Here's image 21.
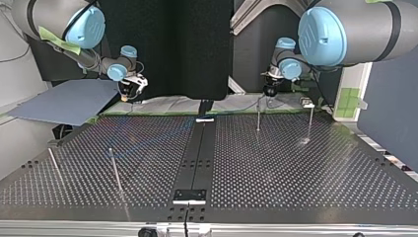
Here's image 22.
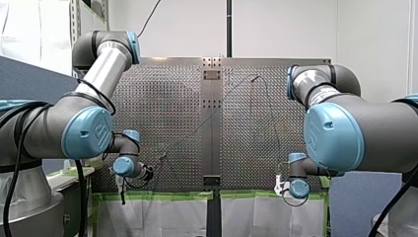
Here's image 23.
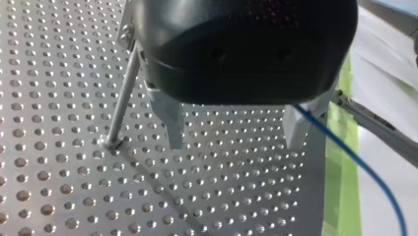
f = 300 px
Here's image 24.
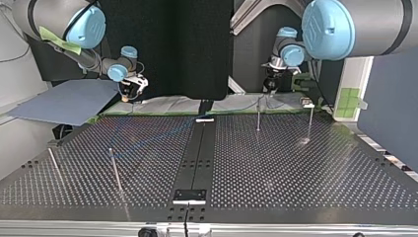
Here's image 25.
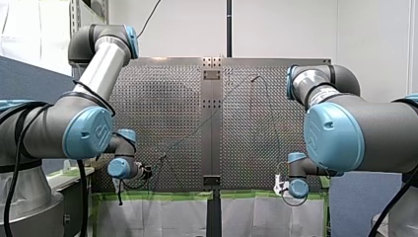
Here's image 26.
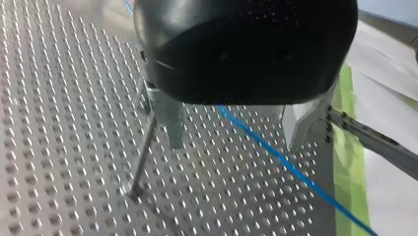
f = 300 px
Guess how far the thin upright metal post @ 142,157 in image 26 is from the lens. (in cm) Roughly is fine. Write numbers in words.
twenty-six centimetres
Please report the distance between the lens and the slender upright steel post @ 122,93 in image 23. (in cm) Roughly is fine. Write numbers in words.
twenty-three centimetres
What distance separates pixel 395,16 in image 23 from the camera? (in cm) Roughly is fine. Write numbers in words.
one hundred three centimetres
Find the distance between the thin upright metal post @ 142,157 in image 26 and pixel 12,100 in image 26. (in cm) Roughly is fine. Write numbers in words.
seventeen centimetres
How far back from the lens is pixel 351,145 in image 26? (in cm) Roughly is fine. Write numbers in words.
forty-eight centimetres
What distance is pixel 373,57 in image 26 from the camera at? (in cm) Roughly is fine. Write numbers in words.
eighty-two centimetres
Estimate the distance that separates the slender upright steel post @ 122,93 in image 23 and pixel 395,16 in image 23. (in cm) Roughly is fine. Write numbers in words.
one hundred twelve centimetres
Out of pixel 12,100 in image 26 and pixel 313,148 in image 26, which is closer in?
pixel 12,100 in image 26
